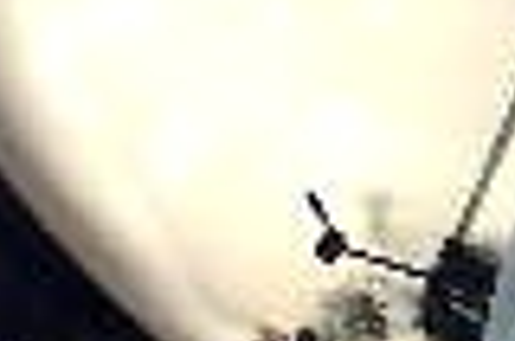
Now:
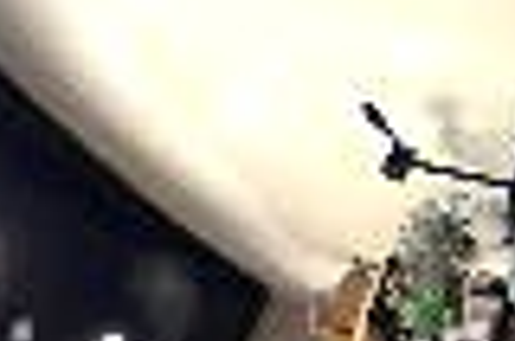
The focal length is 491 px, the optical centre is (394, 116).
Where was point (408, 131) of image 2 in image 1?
[341, 220]
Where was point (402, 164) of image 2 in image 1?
[334, 247]
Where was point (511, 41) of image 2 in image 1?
[445, 142]
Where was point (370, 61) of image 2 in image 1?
[309, 148]
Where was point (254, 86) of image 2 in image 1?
[202, 159]
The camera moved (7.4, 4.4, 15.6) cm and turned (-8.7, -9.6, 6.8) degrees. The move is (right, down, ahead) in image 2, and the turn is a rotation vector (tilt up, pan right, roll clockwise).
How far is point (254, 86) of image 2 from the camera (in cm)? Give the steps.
Match in image 1: (202, 159)
Lens distortion: too large to triangulate
Depth by eye ≈ 143.0 cm
